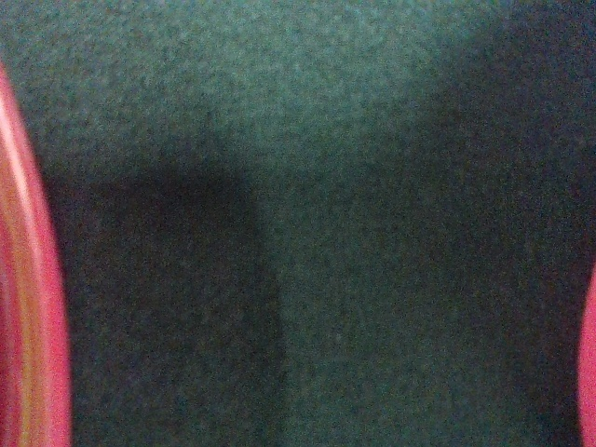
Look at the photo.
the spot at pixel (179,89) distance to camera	78 millimeters
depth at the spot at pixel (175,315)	77 millimeters
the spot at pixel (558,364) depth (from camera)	77 millimeters
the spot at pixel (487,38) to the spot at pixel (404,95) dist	13 millimeters
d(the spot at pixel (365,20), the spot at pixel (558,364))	53 millimeters
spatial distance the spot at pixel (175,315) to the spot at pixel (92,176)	22 millimeters
